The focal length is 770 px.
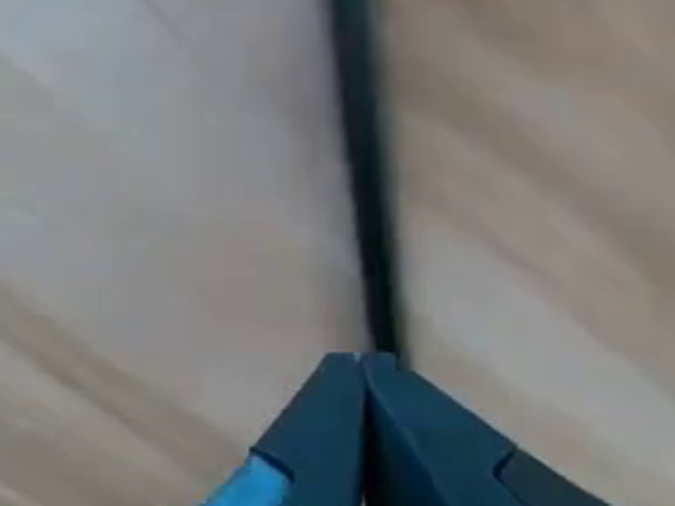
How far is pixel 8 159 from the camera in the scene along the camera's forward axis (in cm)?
13.2

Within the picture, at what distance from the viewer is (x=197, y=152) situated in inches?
5.15

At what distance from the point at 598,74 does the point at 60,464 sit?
0.12 m

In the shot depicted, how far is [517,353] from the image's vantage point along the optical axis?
0.433 feet

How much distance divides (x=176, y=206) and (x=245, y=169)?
0.045ft

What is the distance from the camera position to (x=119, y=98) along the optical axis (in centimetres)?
13.0

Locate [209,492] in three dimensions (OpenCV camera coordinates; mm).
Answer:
(-23, 43, 136)

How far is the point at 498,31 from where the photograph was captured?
0.419 ft

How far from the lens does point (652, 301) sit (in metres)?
0.13

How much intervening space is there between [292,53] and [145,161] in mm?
31

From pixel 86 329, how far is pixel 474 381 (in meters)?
0.07

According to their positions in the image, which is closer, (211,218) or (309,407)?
(309,407)

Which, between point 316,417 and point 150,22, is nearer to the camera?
point 316,417

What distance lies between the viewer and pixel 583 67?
5.03 inches

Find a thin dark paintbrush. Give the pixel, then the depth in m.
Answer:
(351, 105), 0.129 m

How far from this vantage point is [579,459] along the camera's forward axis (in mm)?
133

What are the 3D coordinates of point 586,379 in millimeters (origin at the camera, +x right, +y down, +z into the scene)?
(42, 21, 132)
